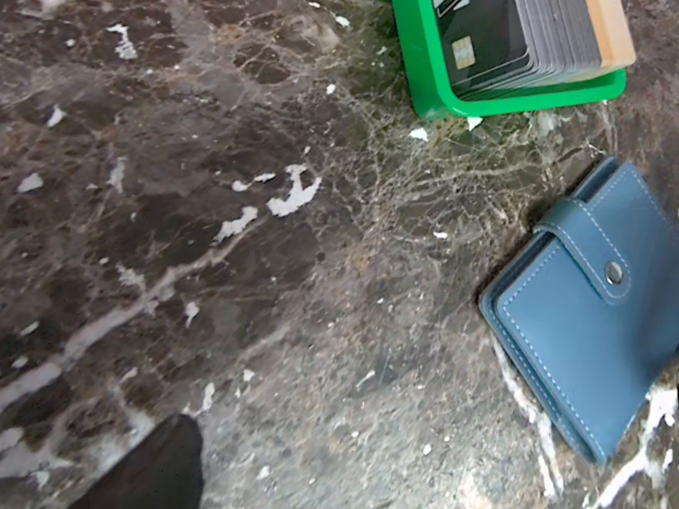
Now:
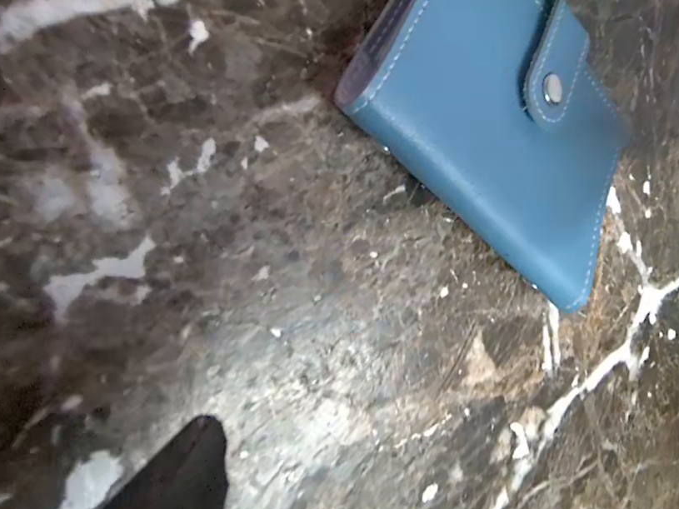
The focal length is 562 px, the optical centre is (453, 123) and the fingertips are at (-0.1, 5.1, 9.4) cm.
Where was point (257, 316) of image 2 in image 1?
[263, 507]
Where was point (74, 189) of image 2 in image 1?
[122, 446]
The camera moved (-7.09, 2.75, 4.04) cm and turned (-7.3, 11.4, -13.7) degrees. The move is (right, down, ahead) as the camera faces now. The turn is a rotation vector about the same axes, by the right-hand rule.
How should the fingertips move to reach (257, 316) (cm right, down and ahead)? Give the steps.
Same point in image 1: (263, 507)
Lens distortion: small
With the camera's turn undone = (263, 507) rotated by (7.3, -11.4, 13.7) degrees = (65, 375)
Shift in x = 65 - 257 = -192 px
Pixels from centre = 65 - 453 = -388 px
Depth = (focal length * move right - pixels from centre * move ahead) / shift = (562 * (-7.09) - (-388) * 4.04) / (-192) = (-3984.58 - (-1567.52)) / (-192) = -2417.06 / (-192) = 12.6 cm
Right of the camera: about -4.4 cm
Down from the camera: about 4.1 cm
From the fingertips = (right, down, depth) - fingertips = (-4.4, 4.1, 12.6) - (-0.1, 5.1, 9.4) = (-4.3, -1.0, 3.2) cm
Would the fingertips close on that exact spot? no
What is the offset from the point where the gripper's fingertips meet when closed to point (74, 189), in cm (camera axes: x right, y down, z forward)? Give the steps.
Same point in image 1: (122, 446)
Lens distortion: small
With the camera's turn undone = (122, 446) rotated by (7.3, -11.4, 13.7) degrees = (-94, 293)
Shift in x = -94 - 74 = -168 px
Pixels from centre = -94 - 453 = -547 px
Depth = (focal length * move right - pixels from centre * move ahead) / shift = (562 * (-7.09) - (-547) * 4.04) / (-168) = (-3984.58 - (-2209.88)) / (-168) = -1774.7 / (-168) = 10.6 cm
Right of the camera = (x - centre x) * depth / focal length = (74 - 453) * 10.6 / 562 = -7.1 cm
Down from the camera = (y - centre y) * depth / focal length = (189 - 123) * 10.6 / 562 = 1.2 cm
From the fingertips = (right, down, depth) - fingertips = (-7.1, 1.2, 10.6) - (-0.1, 5.1, 9.4) = (-7.0, -3.9, 1.2) cm
Would the fingertips close on that exact spot? no
